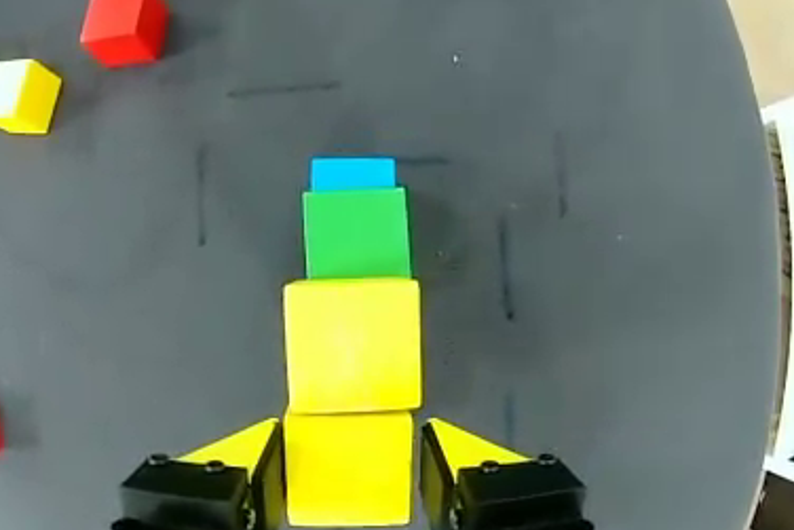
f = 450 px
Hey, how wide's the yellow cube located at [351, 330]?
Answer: About 0.030 m.
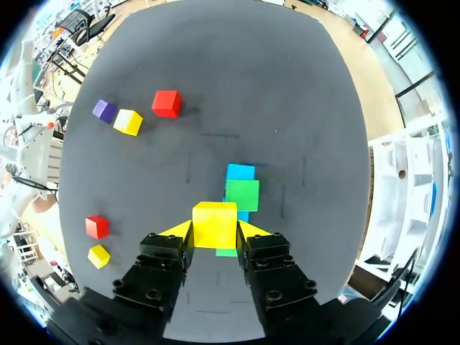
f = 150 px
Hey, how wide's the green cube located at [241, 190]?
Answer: About 0.030 m.
